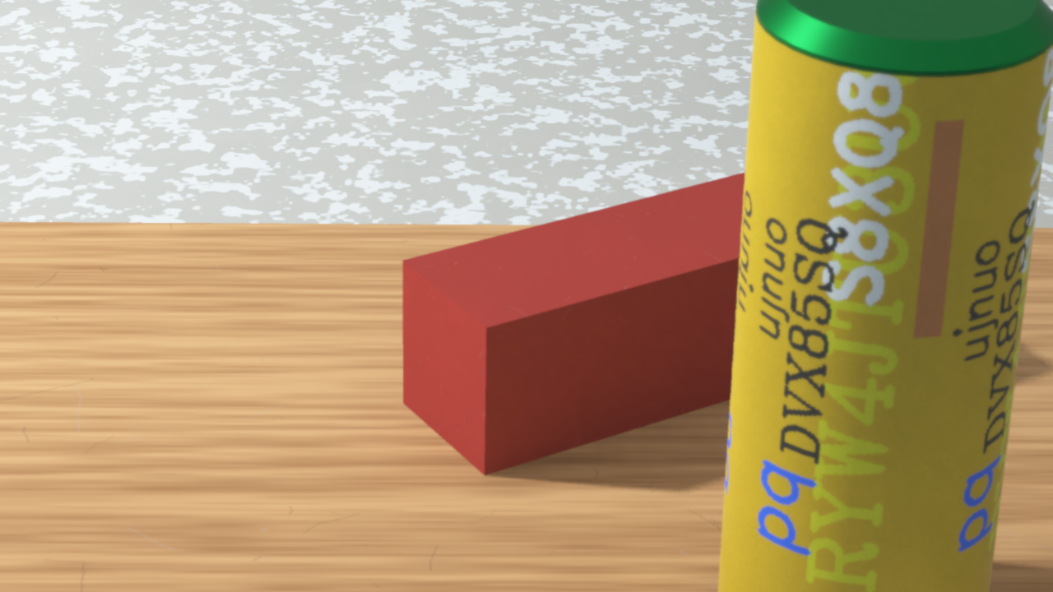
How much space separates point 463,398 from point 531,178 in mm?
148

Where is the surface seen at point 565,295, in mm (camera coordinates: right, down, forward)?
(8, 0, 556)

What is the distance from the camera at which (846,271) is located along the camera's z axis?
44.9cm

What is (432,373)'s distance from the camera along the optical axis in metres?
0.570

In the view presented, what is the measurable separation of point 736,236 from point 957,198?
14.4 centimetres

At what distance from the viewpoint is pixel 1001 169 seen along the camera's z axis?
0.443 metres

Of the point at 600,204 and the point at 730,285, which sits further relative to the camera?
the point at 600,204

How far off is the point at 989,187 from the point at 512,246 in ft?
0.515

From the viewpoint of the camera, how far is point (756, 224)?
0.462 m

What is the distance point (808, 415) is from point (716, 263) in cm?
10.9

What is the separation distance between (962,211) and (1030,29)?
0.109 ft

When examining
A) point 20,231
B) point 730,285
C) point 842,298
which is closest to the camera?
point 842,298

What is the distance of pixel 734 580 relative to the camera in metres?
0.498

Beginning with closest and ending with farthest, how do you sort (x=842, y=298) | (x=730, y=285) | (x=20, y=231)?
(x=842, y=298) → (x=730, y=285) → (x=20, y=231)

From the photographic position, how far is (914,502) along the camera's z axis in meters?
0.470

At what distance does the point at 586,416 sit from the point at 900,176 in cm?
14.7

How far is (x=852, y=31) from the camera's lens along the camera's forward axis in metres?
0.434

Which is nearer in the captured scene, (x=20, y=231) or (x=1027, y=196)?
(x=1027, y=196)

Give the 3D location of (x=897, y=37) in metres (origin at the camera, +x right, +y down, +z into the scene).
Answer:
(0.063, -0.044, 0.432)

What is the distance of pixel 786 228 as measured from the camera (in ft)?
1.489

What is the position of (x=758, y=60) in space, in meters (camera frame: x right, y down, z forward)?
(0.041, -0.042, 0.452)

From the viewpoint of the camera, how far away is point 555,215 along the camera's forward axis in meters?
0.676
